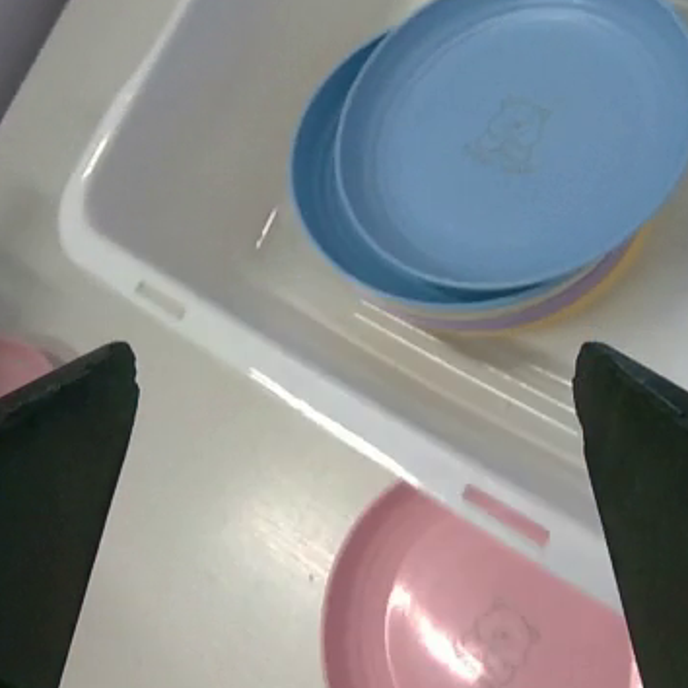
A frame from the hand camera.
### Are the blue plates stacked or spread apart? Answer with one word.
Stacked

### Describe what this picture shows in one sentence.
Two dark gripper fingers reach over a white surface where a pale plastic tub holds a pile of colourful plates with blue ones on top, and a pink plate with a bear drawing lies partly under the tub's rim.

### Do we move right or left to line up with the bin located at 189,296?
left

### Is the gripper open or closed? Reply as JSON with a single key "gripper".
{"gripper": "open"}

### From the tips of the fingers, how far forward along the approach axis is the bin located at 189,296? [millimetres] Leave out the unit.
155

